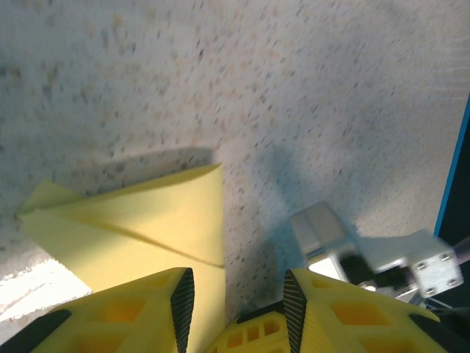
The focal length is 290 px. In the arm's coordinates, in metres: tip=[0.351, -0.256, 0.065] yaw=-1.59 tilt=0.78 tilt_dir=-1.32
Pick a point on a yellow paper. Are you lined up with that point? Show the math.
Yellow paper: at (126, 234)
Where the gripper would land if lowered straight down: (160, 228)
Offset right in the picture ≈ -0.016 m
Offset up in the picture ≈ 0.003 m
Picture right, in the arm's axes = (cos(yaw), sin(yaw)) = (cos(-1.59), sin(-1.59)) = (-0.019, -1.000)
Picture up, in the arm's axes = (-sin(yaw), cos(yaw)) = (1.000, -0.019)
Move = offset right × picture right + offset up × picture up = -0.016 × (-0.019, -1.000) + 0.003 × (1.000, -0.019) = (0.003, 0.016) m
New position = tip + move = (0.351, -0.256) + (0.003, 0.016) = (0.354, -0.240) m
Distance to move = √(0.003² + 0.016²) = 0.016 m
Lined up (within 0.02 m)? 0.016 < 0.02, so yes
